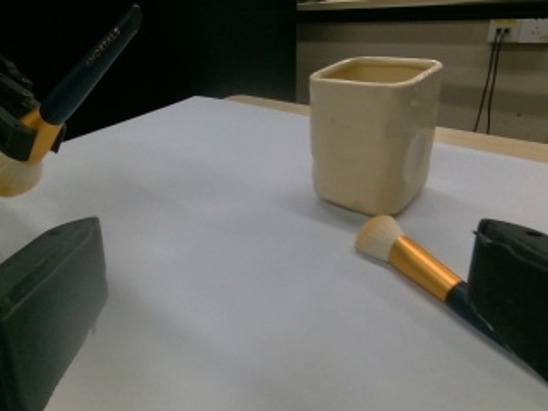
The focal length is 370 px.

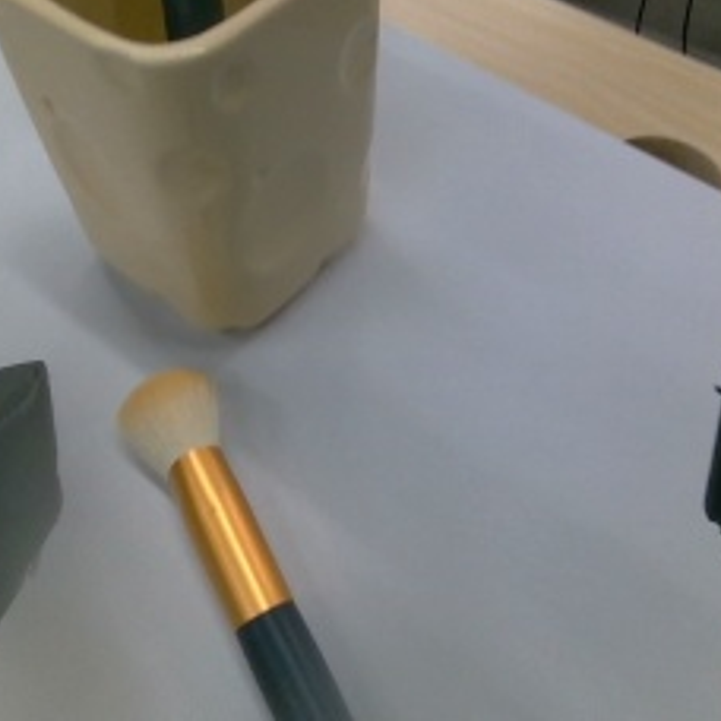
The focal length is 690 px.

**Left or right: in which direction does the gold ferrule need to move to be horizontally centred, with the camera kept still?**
Right

